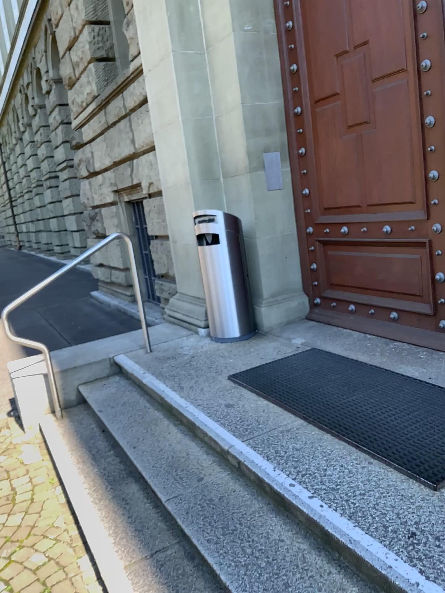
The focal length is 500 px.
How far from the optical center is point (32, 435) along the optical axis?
371 centimetres

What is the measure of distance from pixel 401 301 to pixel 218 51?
240 centimetres

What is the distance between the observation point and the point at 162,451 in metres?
2.66

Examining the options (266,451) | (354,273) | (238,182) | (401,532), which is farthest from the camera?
(238,182)

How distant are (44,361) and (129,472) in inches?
54.7

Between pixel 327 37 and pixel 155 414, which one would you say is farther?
pixel 327 37

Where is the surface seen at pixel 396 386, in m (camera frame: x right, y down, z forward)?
(0.92, 0.51, 2.62)

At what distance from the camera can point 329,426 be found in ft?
7.54

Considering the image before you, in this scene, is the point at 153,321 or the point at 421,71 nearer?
the point at 421,71

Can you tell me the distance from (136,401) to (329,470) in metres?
1.73

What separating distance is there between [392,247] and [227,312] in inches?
51.3

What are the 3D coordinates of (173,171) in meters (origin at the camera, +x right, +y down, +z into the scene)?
(-0.40, -1.01, 4.22)

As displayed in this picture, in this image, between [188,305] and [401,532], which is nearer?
[401,532]

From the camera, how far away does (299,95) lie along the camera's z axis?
3822mm

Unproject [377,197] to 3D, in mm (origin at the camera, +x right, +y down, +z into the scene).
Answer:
(1043, -621, 3316)

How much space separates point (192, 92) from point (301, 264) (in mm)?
1660

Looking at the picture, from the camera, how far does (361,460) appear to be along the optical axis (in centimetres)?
201

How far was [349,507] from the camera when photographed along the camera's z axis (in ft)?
5.70

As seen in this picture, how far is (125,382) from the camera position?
12.4 ft

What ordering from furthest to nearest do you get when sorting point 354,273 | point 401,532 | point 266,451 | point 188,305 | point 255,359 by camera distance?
point 188,305 → point 354,273 → point 255,359 → point 266,451 → point 401,532

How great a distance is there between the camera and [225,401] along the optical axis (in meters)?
2.81

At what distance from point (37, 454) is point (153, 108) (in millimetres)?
3015

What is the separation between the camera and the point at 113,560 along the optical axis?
6.98 ft
